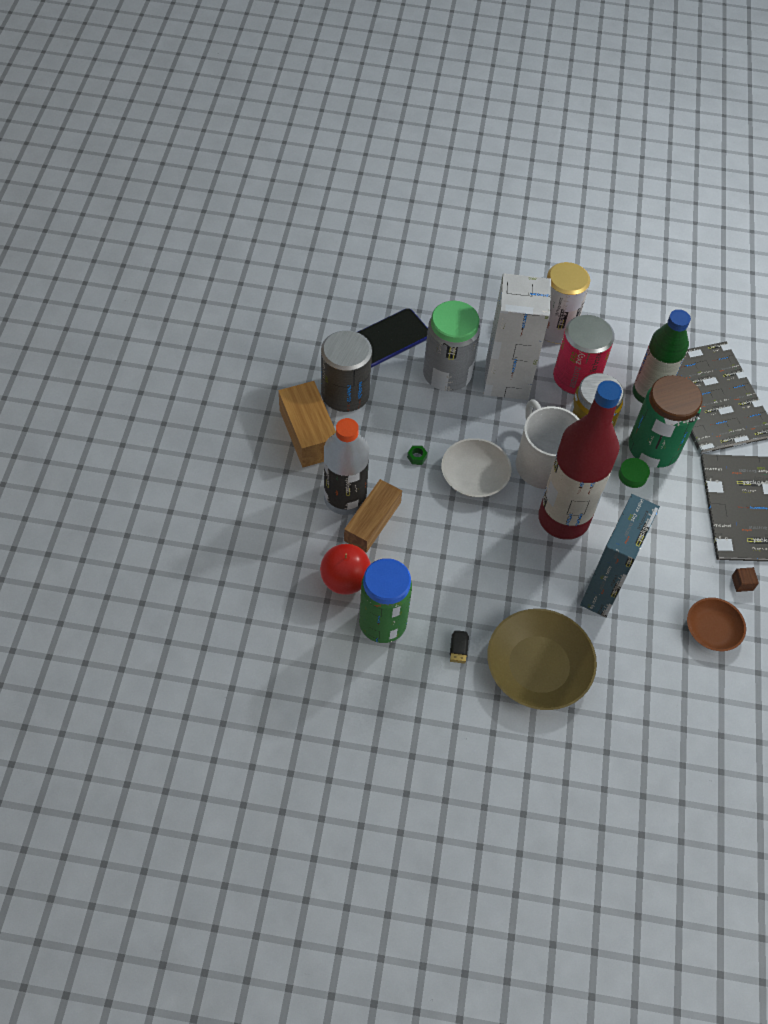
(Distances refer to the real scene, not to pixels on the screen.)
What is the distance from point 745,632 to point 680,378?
36.8 cm

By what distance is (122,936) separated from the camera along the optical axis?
1.29 m

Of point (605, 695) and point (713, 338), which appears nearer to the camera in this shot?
point (605, 695)

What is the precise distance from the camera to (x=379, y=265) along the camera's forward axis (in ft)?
6.08

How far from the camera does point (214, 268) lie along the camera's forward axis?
1.83 metres

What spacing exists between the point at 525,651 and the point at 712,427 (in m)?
0.48

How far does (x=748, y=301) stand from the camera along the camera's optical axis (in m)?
1.85

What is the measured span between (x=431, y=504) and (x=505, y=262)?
0.50 metres

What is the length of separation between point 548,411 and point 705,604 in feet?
1.15

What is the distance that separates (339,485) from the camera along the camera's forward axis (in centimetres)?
153.6

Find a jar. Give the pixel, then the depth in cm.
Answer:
[451, 345], 162.7 cm

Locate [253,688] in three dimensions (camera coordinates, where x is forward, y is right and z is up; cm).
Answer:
(145.8, -17.1, -23.1)

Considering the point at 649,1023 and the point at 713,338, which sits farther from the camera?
the point at 713,338

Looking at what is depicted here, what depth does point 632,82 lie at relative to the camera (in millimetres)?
2127

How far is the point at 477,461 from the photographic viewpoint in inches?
65.15

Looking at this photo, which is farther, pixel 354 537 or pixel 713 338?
pixel 713 338

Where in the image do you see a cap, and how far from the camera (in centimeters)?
(634, 472), 164.2 centimeters

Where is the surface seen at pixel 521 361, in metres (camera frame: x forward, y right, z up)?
(1.645, 0.203, 0.222)

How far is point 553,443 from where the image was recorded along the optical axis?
5.505ft
